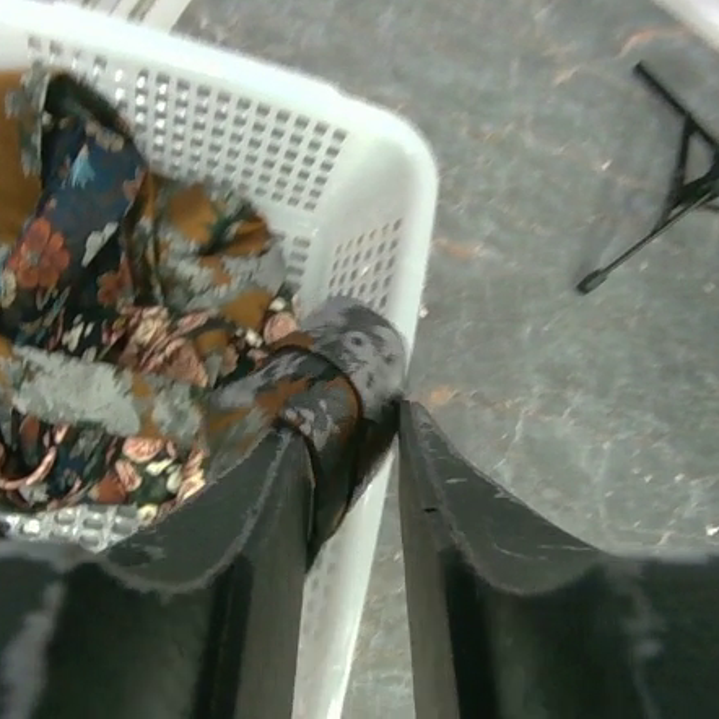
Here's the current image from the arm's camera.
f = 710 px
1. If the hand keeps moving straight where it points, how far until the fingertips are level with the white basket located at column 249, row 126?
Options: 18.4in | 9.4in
9.4in
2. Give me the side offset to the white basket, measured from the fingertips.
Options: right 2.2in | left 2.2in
left 2.2in
